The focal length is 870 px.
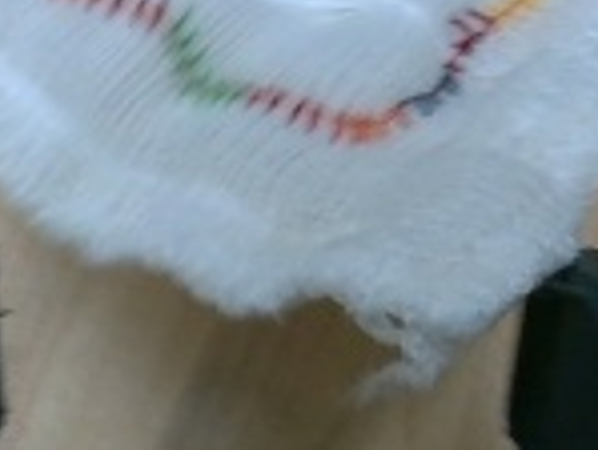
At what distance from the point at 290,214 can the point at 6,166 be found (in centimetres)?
4.2

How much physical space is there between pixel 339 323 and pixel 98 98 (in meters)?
0.047

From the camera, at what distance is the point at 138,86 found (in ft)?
0.391

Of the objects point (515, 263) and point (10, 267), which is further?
point (10, 267)

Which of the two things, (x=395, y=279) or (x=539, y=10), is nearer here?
(x=395, y=279)

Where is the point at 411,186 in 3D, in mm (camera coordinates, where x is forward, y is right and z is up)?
(105, 13, 4)

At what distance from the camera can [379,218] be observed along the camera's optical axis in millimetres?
103

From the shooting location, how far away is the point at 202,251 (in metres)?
0.104

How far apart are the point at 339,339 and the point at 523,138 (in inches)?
1.52

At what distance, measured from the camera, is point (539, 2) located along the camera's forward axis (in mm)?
125

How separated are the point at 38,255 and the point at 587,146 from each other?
3.22 inches

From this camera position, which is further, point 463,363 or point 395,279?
point 463,363

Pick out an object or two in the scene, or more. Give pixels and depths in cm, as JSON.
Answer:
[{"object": "cloth", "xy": [315, 146], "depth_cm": 11.1}]

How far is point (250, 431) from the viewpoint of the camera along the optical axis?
121mm

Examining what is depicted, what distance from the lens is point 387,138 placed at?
11.1 centimetres

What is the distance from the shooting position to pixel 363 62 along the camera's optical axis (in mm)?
119

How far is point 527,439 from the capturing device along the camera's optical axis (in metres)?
0.097

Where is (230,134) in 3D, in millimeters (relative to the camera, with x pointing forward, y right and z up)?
(114, -9, 11)
